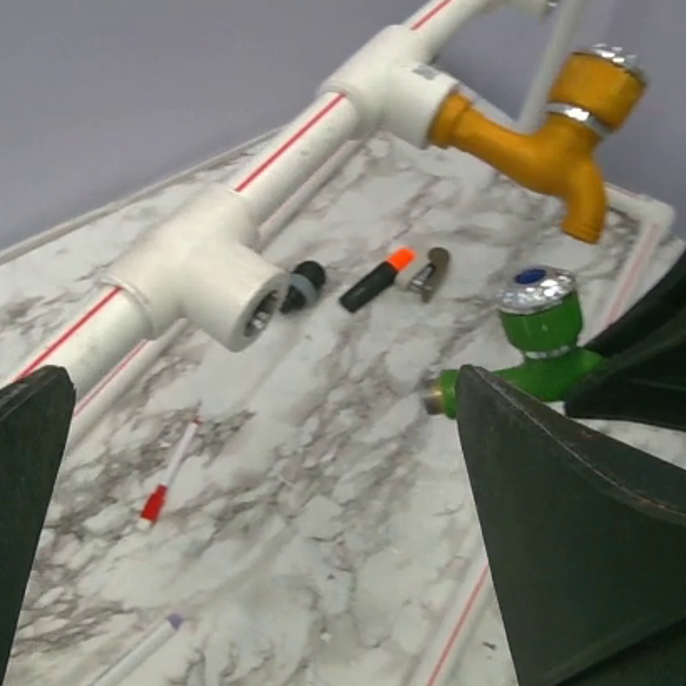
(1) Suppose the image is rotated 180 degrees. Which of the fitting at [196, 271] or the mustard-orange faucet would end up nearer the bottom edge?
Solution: the mustard-orange faucet
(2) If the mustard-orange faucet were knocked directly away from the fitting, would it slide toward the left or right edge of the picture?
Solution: right
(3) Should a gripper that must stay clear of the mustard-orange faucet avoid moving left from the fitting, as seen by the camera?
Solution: no
